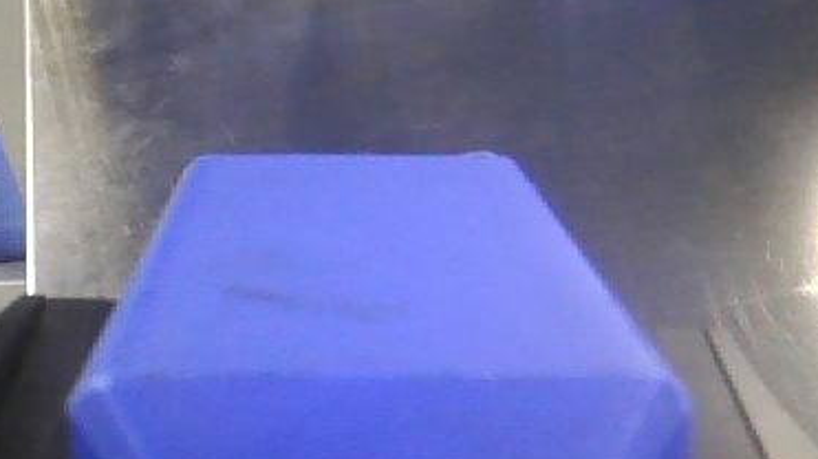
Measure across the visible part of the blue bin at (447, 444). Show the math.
Actual size ≈ 4.2 cm
Edges: (73, 444), (686, 444)
Size in pixels = 686 - 73 = 613 px
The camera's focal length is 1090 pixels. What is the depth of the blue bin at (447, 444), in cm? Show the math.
Depth = focal length × actual size / size in pixels = 1090 × 4.2 / 613 = 7.5 cm
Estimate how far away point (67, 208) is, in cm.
40.1
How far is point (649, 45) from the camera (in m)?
0.459
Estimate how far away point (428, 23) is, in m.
0.465
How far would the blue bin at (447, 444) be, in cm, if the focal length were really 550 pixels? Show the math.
Depth = focal length × actual size / size in pixels = 550 × 4.2 / 613 = 3.8 cm
